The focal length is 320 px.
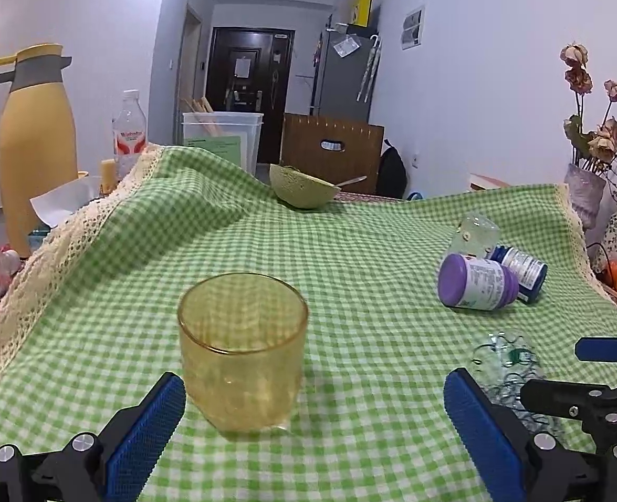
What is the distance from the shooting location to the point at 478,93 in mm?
1292

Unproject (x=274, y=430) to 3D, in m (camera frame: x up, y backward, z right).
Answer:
(-0.118, -0.189, -0.023)

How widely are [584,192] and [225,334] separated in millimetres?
882

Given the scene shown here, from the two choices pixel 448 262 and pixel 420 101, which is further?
pixel 420 101

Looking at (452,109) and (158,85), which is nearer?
(452,109)

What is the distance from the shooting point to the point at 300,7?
378.1 cm

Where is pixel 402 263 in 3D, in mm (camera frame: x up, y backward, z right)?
(-17, -449, 134)

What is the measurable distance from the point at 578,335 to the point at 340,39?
315.3 cm

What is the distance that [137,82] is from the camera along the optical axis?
6.998 feet

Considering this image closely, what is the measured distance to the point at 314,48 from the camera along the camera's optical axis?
4.13 metres

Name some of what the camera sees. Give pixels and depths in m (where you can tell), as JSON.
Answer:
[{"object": "green checked cloth", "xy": [369, 456], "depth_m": 0.179}, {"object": "yellow jug", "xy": [36, 146]}, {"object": "yellow cup", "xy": [242, 351]}]

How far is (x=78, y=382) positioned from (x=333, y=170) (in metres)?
1.14

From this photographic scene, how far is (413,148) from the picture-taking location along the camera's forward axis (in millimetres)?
2042

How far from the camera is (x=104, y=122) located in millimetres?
2191

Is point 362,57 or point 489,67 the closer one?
point 489,67

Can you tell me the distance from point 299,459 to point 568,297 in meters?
0.52

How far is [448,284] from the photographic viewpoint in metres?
0.36

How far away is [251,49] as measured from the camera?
4.02 meters
